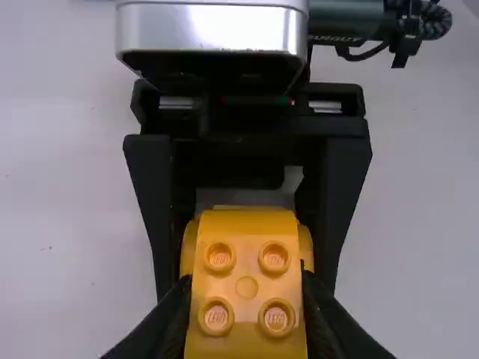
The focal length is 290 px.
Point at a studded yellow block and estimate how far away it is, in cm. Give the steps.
Position in the image: (243, 253)
Edges: (192, 282), (301, 282)
Apparent size = 301 - 192 = 109 px
Physical size: about 3.2 cm
Depth = focal length * physical size / apparent size = 290 * 3.2 / 109 = 8.5 cm
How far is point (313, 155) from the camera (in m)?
0.13
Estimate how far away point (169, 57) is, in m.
0.06
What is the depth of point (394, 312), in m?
0.14
